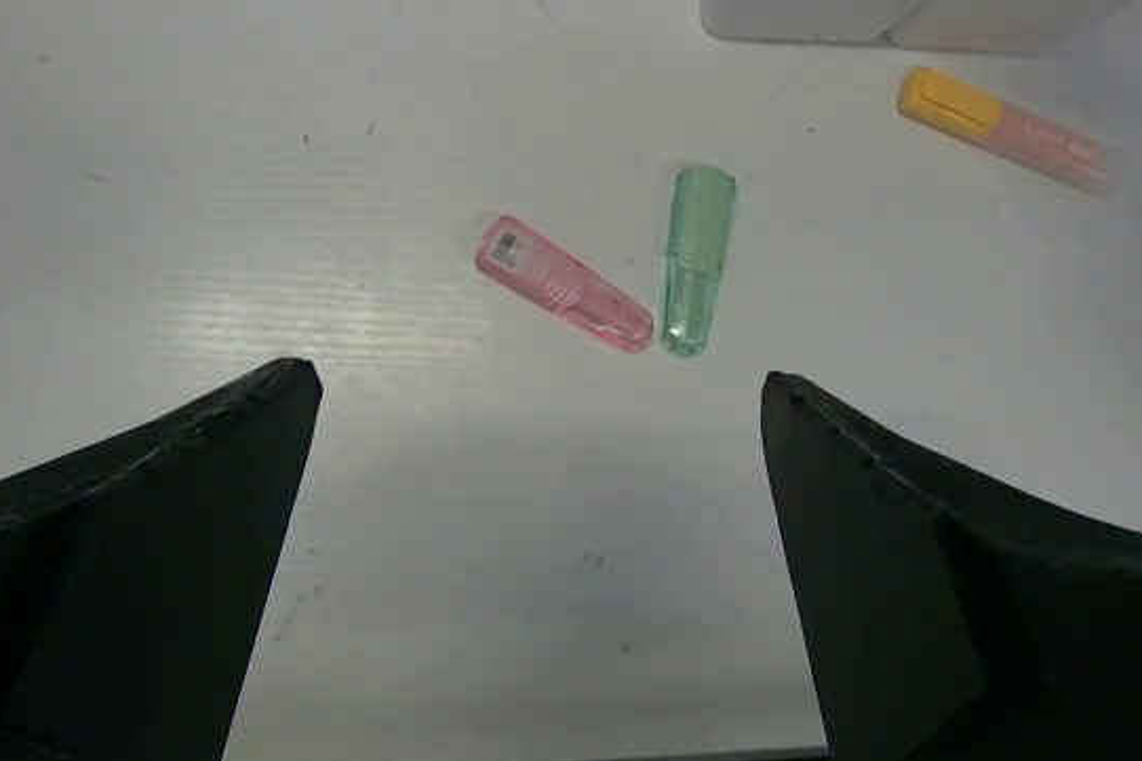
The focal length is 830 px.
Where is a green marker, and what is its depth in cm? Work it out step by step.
Location: (698, 258)
Edge pixels: (678, 355), (709, 168)
Size in pixels = sqrt((709 - 678)**2 + (355 - 168)**2) = 190 px
Actual size ~ 8.5 cm
Distance from the camera = focal length * actual size / size in pixels = 830 * 8.5 / 190 = 37.1 cm
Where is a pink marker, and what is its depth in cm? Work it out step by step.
Location: (561, 285)
Edge pixels: (482, 235), (651, 334)
Size in pixels = sqrt((651 - 482)**2 + (334 - 235)**2) = 196 px
Actual size ~ 8.6 cm
Distance from the camera = focal length * actual size / size in pixels = 830 * 8.6 / 196 = 36.4 cm
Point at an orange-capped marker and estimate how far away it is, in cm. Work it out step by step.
Location: (1003, 129)
Edge pixels: (900, 84), (1113, 176)
Size in pixels = sqrt((1113 - 900)**2 + (176 - 84)**2) = 232 px
Actual size ~ 11.6 cm
Distance from the camera = focal length * actual size / size in pixels = 830 * 11.6 / 232 = 41.5 cm
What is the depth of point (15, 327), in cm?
33.5
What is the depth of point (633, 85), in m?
0.385
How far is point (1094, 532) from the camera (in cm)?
7.6
